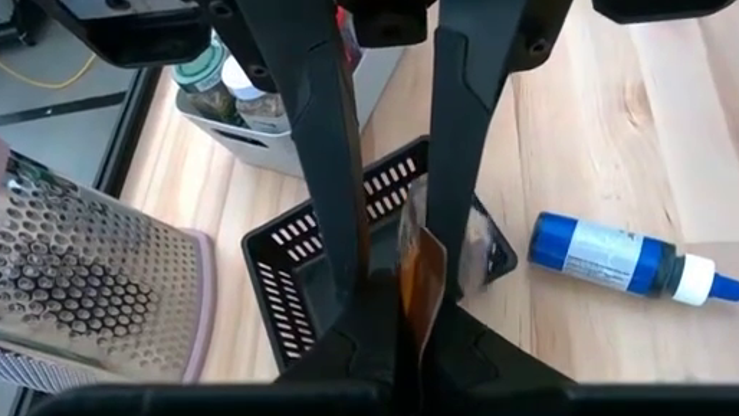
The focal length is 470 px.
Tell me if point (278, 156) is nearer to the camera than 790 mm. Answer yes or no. Yes
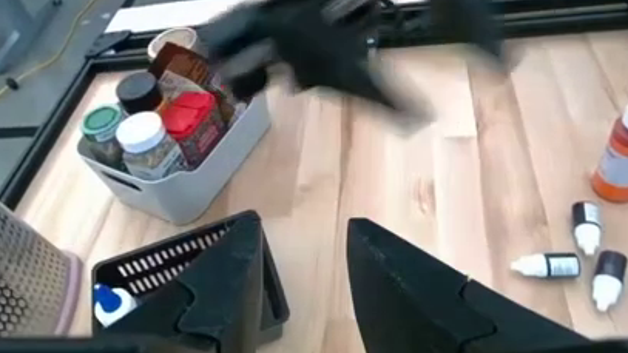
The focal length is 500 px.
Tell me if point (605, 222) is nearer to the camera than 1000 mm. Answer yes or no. Yes
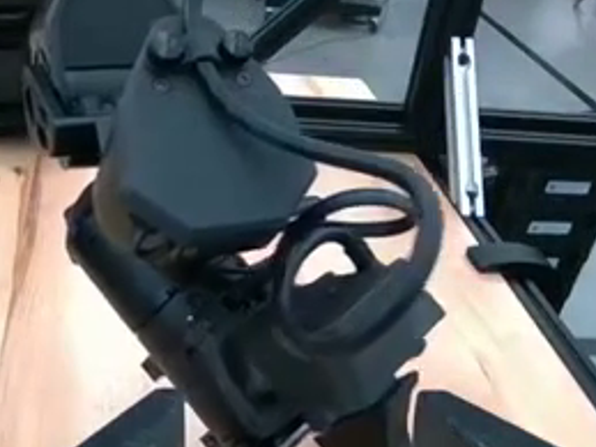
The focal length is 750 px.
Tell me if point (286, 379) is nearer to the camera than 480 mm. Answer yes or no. Yes
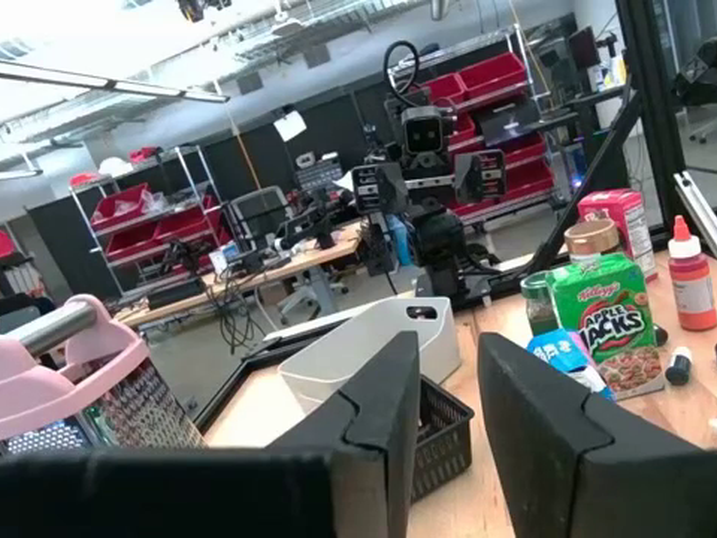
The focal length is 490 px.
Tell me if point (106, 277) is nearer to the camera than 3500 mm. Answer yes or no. No
